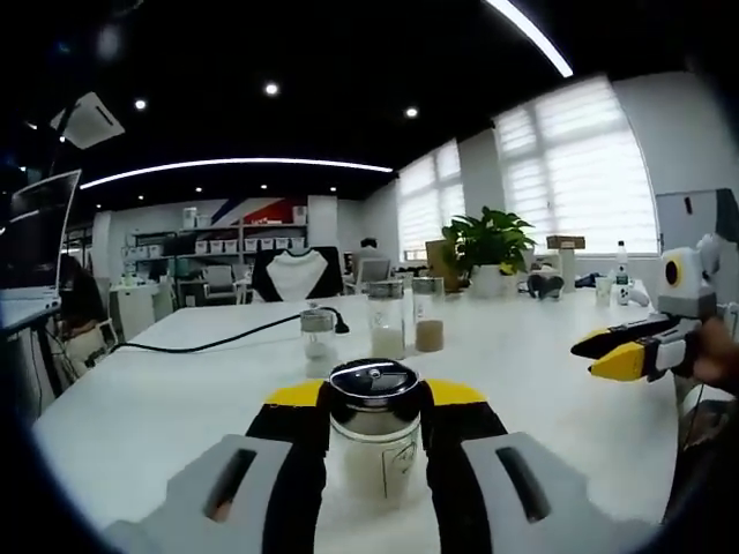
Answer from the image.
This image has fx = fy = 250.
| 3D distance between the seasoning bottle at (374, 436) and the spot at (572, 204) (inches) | 100.5 |
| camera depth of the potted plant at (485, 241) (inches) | 33.4 |
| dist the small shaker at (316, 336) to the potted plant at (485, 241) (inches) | 29.9 |
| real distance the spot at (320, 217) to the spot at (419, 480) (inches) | 211.0 |
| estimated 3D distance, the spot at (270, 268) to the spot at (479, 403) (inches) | 49.0 |
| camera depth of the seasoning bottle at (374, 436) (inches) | 3.7 |
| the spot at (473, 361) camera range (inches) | 12.9 |
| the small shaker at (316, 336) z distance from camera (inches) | 11.8 |
